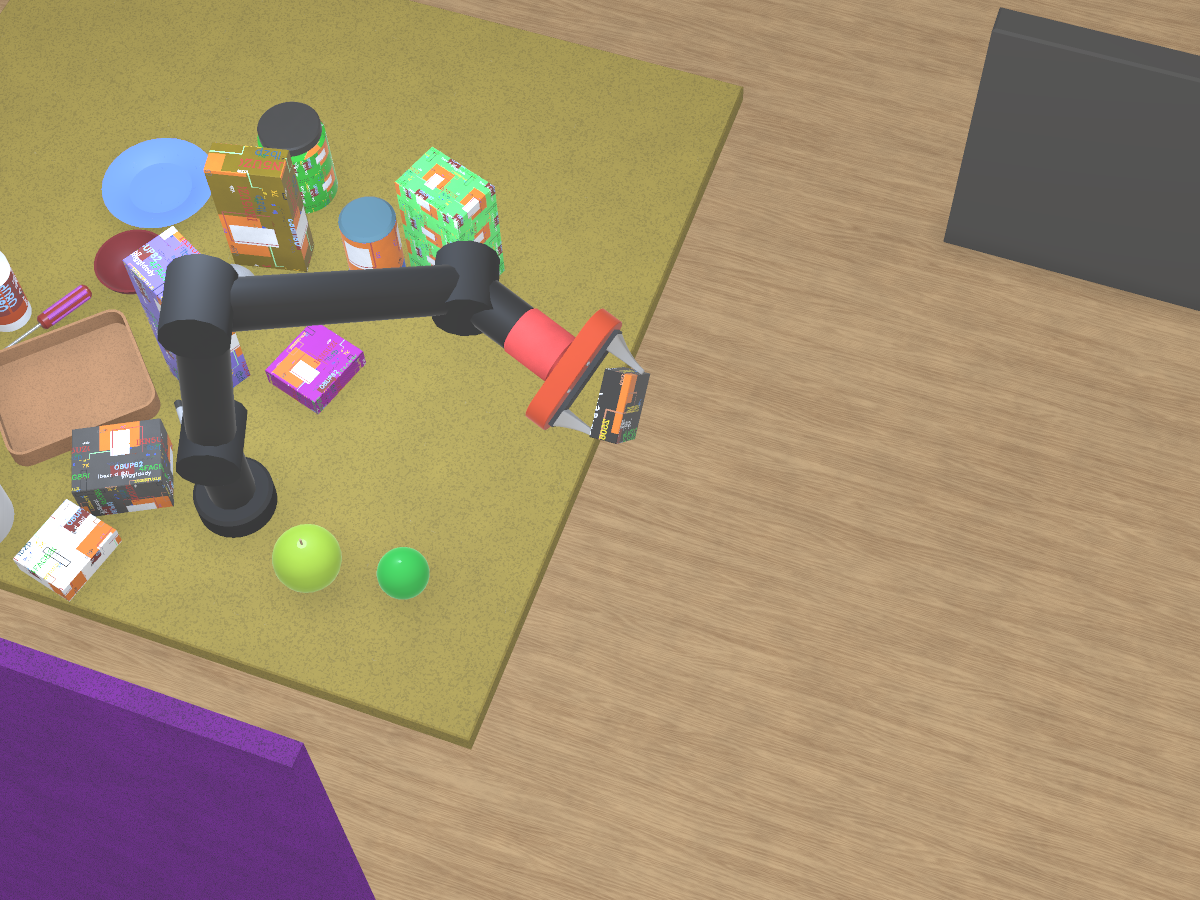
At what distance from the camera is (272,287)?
173.4 cm

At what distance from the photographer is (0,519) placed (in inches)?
79.29

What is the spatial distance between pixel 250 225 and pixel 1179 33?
6.596 feet

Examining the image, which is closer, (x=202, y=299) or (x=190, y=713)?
(x=190, y=713)

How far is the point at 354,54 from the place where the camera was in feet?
7.799

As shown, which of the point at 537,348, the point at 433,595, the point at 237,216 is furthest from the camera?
the point at 237,216

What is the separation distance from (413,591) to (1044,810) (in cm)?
116.8

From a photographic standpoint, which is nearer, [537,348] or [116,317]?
[537,348]

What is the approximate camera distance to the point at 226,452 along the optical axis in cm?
189.3

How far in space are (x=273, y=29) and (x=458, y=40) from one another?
24.5cm

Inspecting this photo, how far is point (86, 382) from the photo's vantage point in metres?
2.133

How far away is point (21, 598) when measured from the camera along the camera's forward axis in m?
2.880

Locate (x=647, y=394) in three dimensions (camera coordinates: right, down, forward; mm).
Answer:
(79, -92, 3037)

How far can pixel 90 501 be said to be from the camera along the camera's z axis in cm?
201.7

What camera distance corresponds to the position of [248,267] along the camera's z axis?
7.259 ft

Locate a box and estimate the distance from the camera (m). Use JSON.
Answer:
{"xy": [619, 405], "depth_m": 1.821}

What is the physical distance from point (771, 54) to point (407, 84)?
1220 mm

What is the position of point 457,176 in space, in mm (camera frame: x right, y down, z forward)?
(-161, -308, 2066)
